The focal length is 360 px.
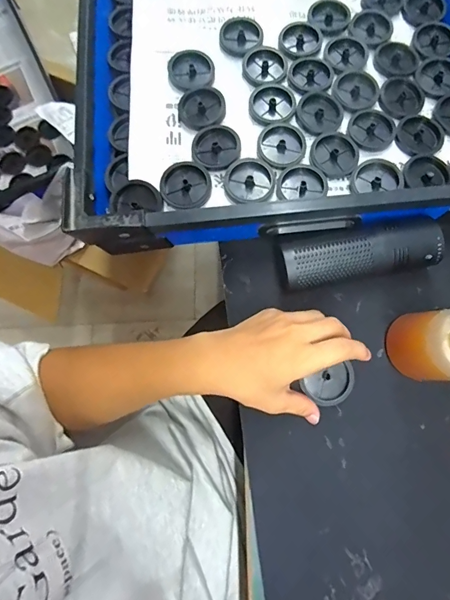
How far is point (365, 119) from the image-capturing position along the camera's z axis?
37.4 centimetres

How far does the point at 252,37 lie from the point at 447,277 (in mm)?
373

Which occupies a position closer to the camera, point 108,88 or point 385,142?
point 385,142

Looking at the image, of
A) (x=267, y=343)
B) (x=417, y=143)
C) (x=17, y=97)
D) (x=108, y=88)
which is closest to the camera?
(x=267, y=343)

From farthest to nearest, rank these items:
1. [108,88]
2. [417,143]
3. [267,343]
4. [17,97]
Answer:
[17,97] > [108,88] > [417,143] > [267,343]

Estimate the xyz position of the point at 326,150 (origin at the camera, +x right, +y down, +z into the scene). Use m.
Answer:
(0.114, -0.169, 0.374)

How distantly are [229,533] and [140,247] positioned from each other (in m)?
0.329

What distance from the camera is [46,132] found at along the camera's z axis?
0.863 metres

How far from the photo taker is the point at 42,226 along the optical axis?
82.6 centimetres

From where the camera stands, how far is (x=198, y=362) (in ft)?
1.113

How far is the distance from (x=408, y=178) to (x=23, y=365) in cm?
41.4

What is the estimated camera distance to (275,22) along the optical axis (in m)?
0.416

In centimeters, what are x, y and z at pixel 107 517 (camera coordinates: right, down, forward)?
(-9.2, 17.2, 33.9)

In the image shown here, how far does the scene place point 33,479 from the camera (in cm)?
29.2

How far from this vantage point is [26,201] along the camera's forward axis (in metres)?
0.791

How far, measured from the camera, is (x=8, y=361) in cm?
34.6

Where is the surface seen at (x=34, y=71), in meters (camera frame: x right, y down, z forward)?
(-0.491, -0.603, 0.930)

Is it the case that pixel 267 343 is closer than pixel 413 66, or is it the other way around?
pixel 267 343

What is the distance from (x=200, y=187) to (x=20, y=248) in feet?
1.643

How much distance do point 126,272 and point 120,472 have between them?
56.7 cm

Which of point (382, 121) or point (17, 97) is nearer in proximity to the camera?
point (382, 121)

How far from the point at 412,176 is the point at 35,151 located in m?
0.854

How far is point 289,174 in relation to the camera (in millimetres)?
370
